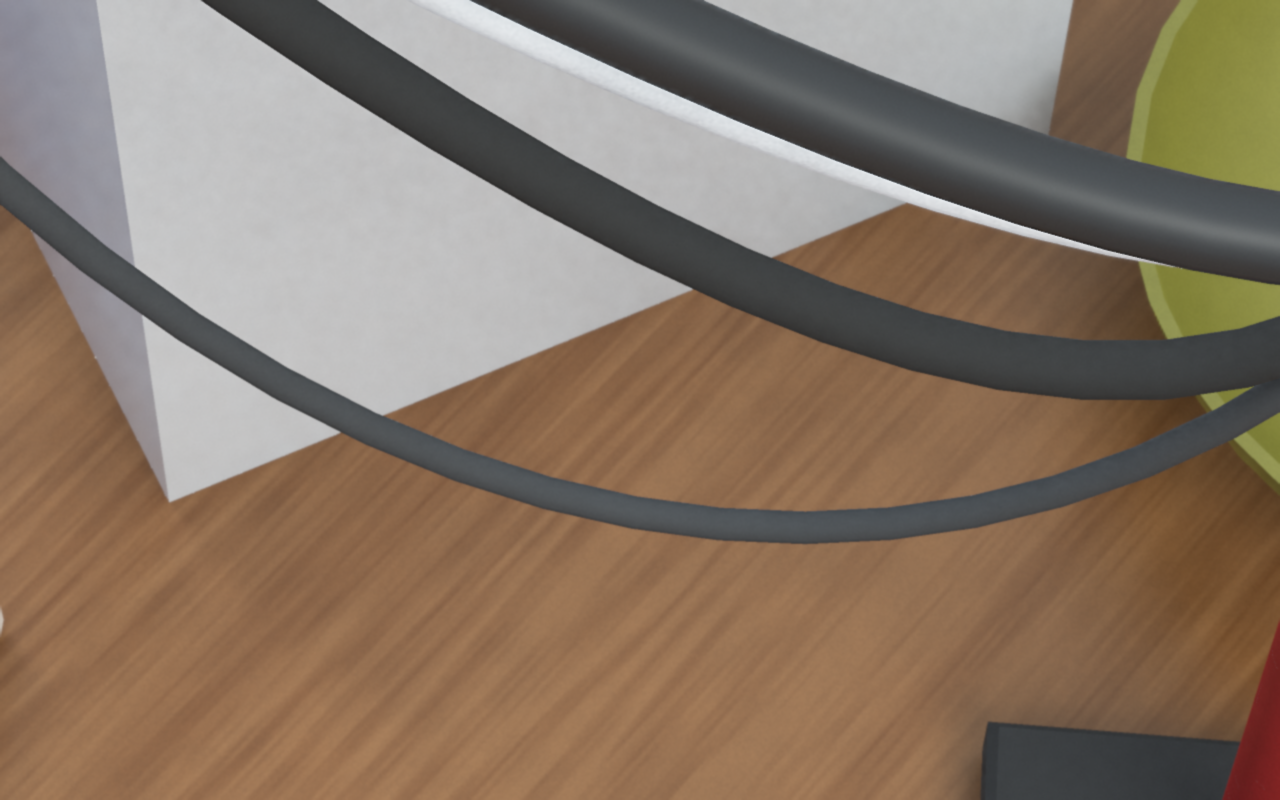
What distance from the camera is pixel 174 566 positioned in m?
0.811

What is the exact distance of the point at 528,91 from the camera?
2.498 feet

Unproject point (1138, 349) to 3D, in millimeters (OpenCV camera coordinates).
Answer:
(73, -7, 607)

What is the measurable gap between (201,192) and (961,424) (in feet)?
0.578

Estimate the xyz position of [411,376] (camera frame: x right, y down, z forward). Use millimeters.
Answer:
(-46, -5, 823)

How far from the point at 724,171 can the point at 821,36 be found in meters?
0.038

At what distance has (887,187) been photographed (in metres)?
0.570

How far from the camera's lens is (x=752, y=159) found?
2.683ft

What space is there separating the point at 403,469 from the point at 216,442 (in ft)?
0.129

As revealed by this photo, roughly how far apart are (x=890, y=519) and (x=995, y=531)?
0.171 metres

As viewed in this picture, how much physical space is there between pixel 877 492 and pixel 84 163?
17.5 centimetres

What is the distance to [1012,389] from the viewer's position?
2.000 feet

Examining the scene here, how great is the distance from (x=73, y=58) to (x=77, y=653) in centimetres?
13.4

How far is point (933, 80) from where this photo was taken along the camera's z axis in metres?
0.826

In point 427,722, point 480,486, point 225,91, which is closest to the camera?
point 480,486

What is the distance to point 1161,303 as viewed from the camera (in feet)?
2.605

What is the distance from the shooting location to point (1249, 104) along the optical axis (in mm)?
851

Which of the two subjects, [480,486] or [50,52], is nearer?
[480,486]

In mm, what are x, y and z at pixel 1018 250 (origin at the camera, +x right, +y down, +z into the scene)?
(78, -31, 855)

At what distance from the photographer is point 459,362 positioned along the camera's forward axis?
0.827 m

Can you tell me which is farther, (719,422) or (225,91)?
(719,422)

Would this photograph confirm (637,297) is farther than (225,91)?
Yes

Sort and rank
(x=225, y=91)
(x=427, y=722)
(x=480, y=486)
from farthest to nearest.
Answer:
(x=427, y=722) → (x=225, y=91) → (x=480, y=486)
